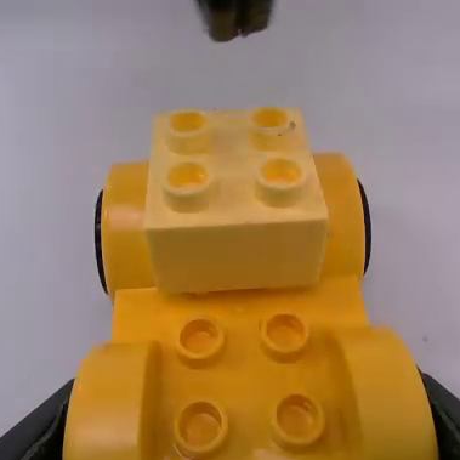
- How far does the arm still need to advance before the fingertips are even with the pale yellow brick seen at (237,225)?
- 6 mm
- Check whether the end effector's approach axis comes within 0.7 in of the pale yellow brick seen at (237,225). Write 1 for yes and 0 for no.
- 0
